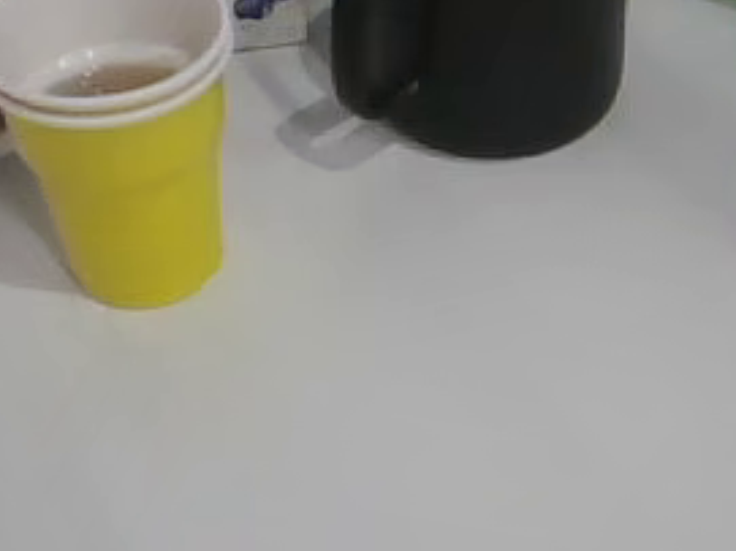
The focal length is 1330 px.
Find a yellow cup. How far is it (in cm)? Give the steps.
Pixel: (131, 161)
Edge pixels: (12, 133), (221, 133)
Span in the image = 221 - 12 = 209 px
Real span ≈ 5.7 cm
Depth = focal length * real span / span in the image = 1330 * 5.7 / 209 = 36.3 cm
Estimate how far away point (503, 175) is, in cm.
44.7
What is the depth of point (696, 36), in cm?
49.6
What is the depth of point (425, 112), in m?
0.447
